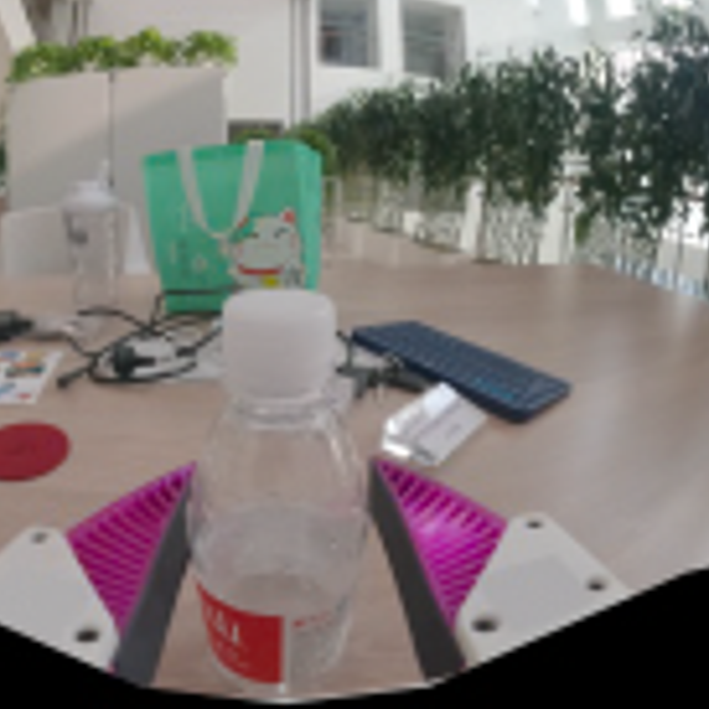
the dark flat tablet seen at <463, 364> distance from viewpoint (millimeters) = 499
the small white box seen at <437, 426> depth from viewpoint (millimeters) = 363
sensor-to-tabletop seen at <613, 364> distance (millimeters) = 544
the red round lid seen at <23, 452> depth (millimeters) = 283
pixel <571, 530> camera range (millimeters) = 267
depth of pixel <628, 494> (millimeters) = 295
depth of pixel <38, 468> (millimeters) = 271
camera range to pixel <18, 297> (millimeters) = 652
